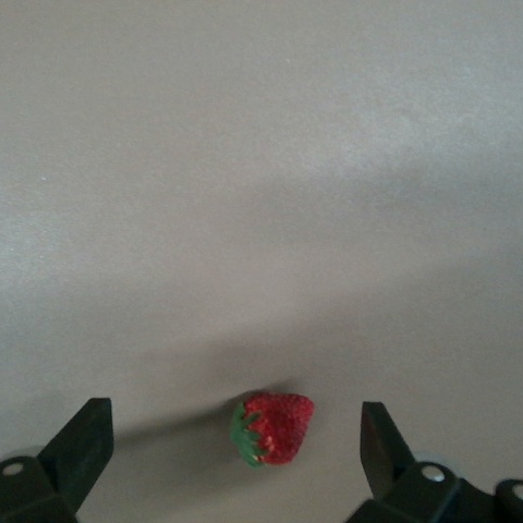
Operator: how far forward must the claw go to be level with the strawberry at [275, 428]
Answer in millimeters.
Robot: 13
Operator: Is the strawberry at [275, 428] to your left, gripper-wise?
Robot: No.
